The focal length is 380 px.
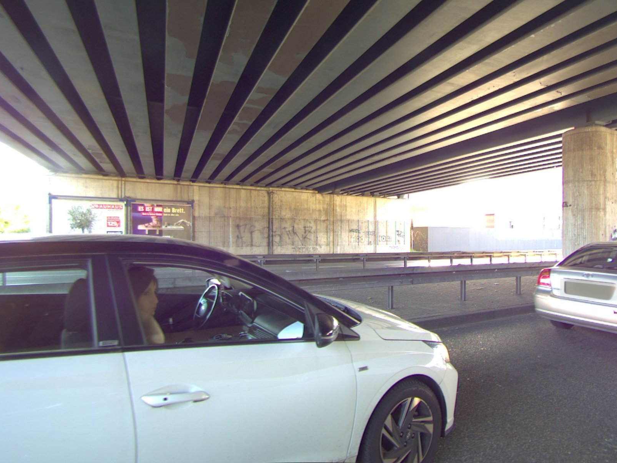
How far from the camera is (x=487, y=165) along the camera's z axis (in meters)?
21.1

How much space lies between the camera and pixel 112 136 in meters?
15.0

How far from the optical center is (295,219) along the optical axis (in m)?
28.6

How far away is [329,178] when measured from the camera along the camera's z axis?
86.0 ft

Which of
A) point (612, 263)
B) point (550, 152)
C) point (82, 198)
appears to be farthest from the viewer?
point (82, 198)

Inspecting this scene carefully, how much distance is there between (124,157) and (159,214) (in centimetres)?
525

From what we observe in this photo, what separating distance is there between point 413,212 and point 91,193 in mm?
28249

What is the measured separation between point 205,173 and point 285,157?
7.53m

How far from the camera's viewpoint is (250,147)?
55.6 ft

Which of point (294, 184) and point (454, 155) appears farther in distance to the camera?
point (294, 184)

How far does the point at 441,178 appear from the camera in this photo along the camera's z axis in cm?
2620

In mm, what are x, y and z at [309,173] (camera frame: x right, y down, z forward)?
(76, -3541, 24196)

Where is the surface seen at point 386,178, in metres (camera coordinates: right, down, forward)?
(5.68, -3.69, 27.50)

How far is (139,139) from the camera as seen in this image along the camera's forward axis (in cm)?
1563

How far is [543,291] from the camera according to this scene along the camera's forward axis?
5512mm

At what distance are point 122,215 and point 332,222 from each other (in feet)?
49.1

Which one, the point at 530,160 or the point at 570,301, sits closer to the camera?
the point at 570,301

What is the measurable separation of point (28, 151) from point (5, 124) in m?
4.90

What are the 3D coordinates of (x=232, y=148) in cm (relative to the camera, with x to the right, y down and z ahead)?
(-390, -411, 1970)

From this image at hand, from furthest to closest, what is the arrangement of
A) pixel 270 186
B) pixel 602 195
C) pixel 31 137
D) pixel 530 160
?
pixel 270 186, pixel 530 160, pixel 31 137, pixel 602 195

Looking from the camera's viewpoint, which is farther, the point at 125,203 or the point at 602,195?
the point at 125,203

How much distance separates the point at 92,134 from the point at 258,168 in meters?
8.40

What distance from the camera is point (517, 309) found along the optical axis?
725 cm
